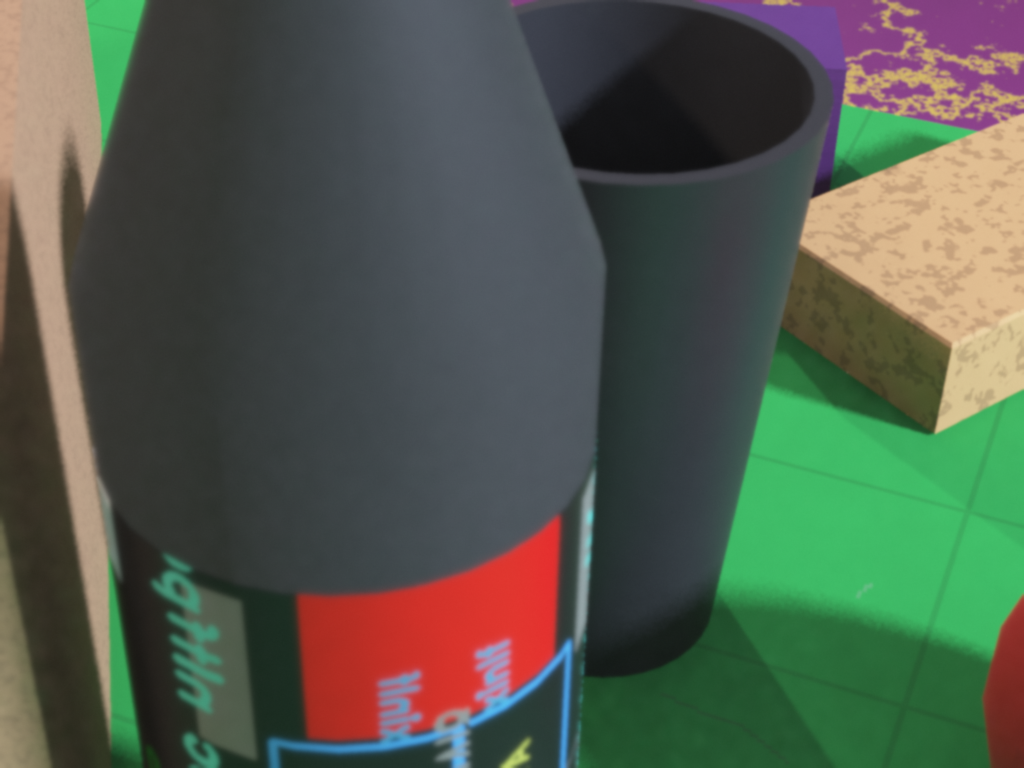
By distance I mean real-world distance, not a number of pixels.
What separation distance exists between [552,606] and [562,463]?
0.070 feet

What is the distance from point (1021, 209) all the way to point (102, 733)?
248 millimetres

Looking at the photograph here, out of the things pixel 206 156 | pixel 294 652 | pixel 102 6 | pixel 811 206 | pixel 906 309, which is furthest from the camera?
pixel 102 6

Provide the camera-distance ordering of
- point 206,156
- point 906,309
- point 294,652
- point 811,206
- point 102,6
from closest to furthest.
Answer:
point 206,156 < point 294,652 < point 906,309 < point 811,206 < point 102,6

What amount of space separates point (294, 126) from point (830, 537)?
0.750ft

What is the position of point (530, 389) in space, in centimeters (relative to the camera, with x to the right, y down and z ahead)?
(0.2, 0.1, 19.0)

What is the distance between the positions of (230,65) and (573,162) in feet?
0.54

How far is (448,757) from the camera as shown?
216 millimetres

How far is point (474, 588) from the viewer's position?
0.660 feet

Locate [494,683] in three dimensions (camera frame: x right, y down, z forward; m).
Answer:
(-0.002, 0.035, 0.213)

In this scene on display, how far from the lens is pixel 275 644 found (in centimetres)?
20.1

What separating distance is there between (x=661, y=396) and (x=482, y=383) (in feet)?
0.38

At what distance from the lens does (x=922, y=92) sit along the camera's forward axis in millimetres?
2039

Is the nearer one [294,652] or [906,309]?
[294,652]

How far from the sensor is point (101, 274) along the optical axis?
19.0 centimetres

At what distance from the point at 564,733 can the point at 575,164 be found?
130 millimetres

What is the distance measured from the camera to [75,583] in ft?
0.95

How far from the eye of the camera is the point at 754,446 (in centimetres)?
40.0

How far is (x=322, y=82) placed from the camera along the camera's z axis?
6.76 inches

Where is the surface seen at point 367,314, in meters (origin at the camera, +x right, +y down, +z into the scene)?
(-0.014, -0.007, 0.179)

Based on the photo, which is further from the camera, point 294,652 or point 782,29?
point 782,29

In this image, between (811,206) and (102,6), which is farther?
(102,6)

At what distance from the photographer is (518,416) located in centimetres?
19.1
